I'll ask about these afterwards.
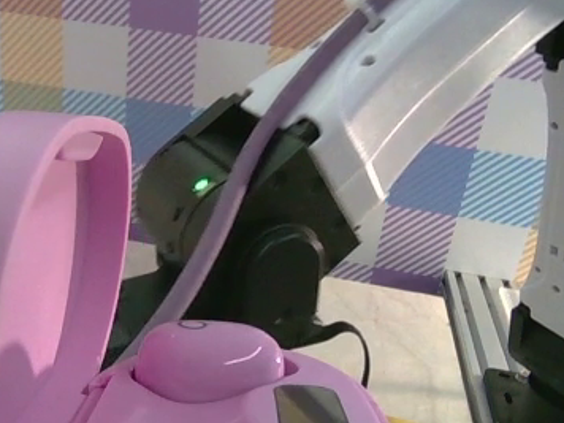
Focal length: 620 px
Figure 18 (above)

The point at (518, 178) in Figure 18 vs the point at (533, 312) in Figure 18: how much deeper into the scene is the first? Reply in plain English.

The extra depth of the point at (518, 178) in Figure 18 over the point at (533, 312) in Figure 18 is 12.1 inches.

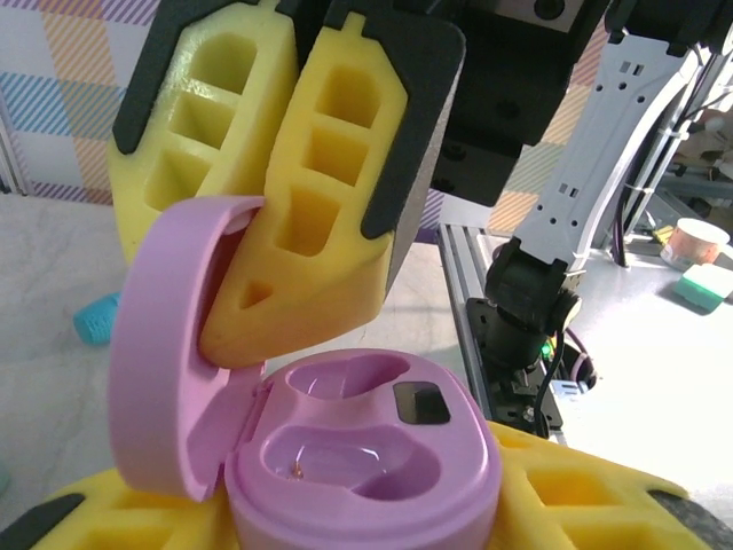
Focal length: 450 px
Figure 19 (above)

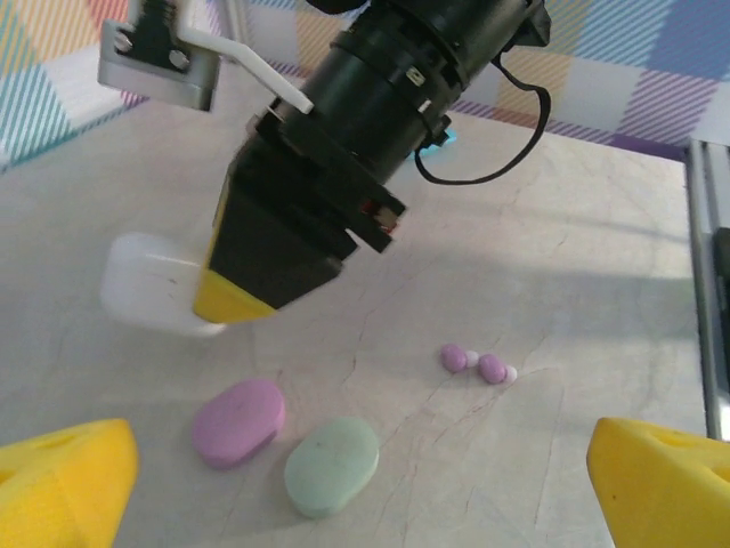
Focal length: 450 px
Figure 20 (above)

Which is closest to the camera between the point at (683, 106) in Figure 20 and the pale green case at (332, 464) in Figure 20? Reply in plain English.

From the camera's viewpoint, the closer of the point at (683, 106) in Figure 20 and the pale green case at (332, 464) in Figure 20 is the pale green case at (332, 464) in Figure 20.

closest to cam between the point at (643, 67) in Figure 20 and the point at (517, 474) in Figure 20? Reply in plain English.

Comparing the point at (643, 67) in Figure 20 and the point at (517, 474) in Figure 20, the smaller distance from the camera belongs to the point at (517, 474) in Figure 20.

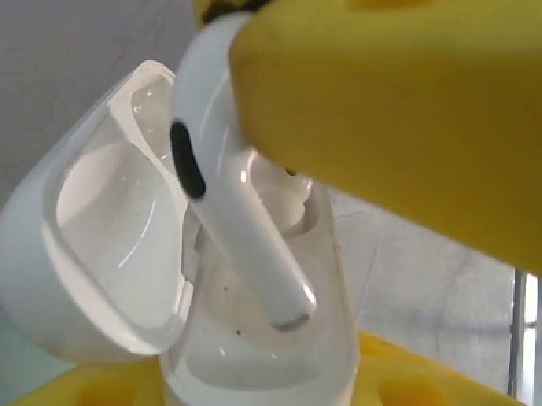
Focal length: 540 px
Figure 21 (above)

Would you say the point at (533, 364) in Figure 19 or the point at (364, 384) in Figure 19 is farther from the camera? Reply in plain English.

Ranking the point at (533, 364) in Figure 19 and the point at (364, 384) in Figure 19 by depth, the farther comes out as the point at (533, 364) in Figure 19.

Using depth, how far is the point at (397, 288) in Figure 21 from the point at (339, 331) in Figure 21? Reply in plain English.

Taking depth into account, the point at (397, 288) in Figure 21 and the point at (339, 331) in Figure 21 are 9.2 inches apart.

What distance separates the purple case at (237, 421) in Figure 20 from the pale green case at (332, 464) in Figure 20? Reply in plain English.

From the purple case at (237, 421) in Figure 20 to the pale green case at (332, 464) in Figure 20 it is 2.5 inches.

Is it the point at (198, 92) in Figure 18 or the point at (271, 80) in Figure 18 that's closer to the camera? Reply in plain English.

Of the two, the point at (198, 92) in Figure 18 and the point at (271, 80) in Figure 18, the one nearest the camera is the point at (271, 80) in Figure 18.

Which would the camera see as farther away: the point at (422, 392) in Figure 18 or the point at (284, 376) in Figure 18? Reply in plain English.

Of the point at (422, 392) in Figure 18 and the point at (284, 376) in Figure 18, the more remote from the camera is the point at (422, 392) in Figure 18.

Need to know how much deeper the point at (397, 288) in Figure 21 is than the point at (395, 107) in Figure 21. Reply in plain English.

Seen from the camera, the point at (397, 288) in Figure 21 lies further off than the point at (395, 107) in Figure 21 by about 9.7 inches.

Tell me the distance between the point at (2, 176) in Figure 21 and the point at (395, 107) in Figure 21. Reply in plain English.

The distance of the point at (2, 176) in Figure 21 from the point at (395, 107) in Figure 21 is about 8.7 inches.

